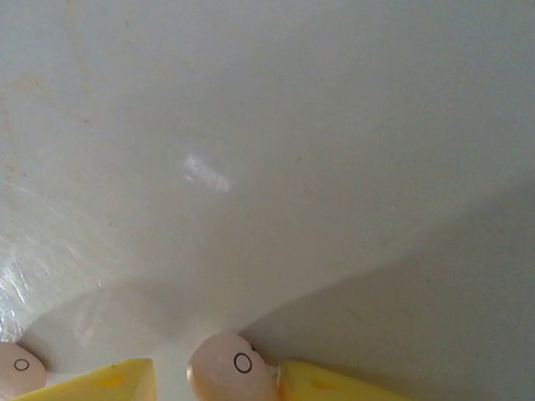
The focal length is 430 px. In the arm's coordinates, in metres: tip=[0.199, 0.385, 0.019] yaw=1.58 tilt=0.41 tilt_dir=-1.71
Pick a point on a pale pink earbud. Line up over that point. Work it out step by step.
Pale pink earbud: pixel (235, 385)
Going straight down, the gripper lands at: (216, 379)
Offset right in the picture ≈ 0.007 m
Offset up in the picture ≈ 0.007 m
Picture right, in the arm's axes = (cos(yaw), sin(yaw)) = (cos(1.58), sin(1.58)) = (-0.009, 1.000)
Picture up, in the arm's axes = (-sin(yaw), cos(yaw)) = (-1.000, -0.009)
Move = offset right × picture right + offset up × picture up = 0.007 × (-0.009, 1.000) + 0.007 × (-1.000, -0.009) = (-0.007, 0.007) m
Target = tip + move = (0.199, 0.385) + (-0.007, 0.007) = (0.192, 0.392) m
Distance to move = √((-0.007)² + 0.007²) = 0.010 m
Lined up already (within 0.02 m)? 0.010 < 0.02, so yes
